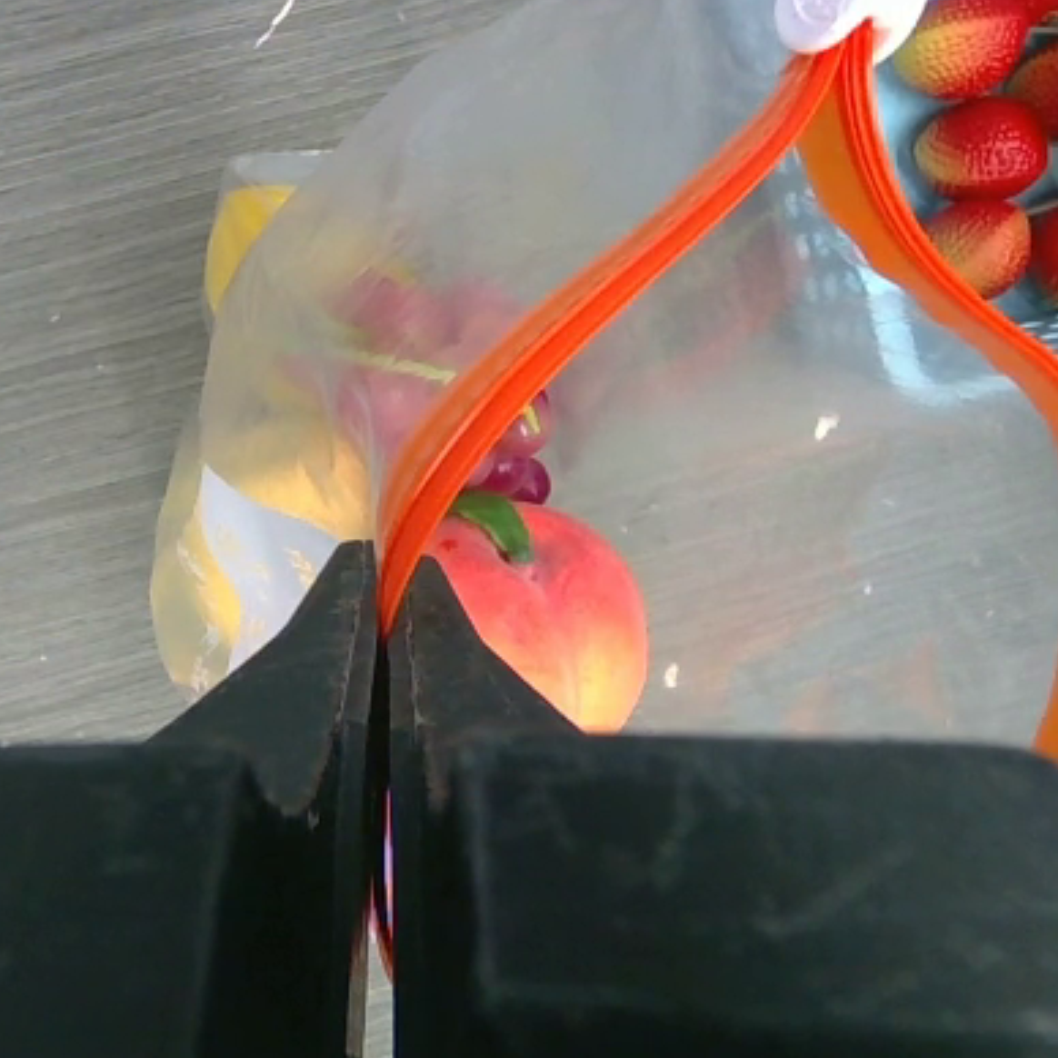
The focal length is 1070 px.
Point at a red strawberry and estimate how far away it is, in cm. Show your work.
Pixel: (983, 148)
Opposite edges: (959, 107), (1003, 195)
Size in pixels = sqrt((1003 - 959)**2 + (195 - 107)**2) = 98 px
True size ~ 3.3 cm
Depth = focal length * true size / size in pixels = 1070 * 3.3 / 98 = 36.0 cm
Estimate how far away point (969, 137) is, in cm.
35.1
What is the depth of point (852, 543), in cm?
39.1
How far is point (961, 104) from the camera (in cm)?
36.2
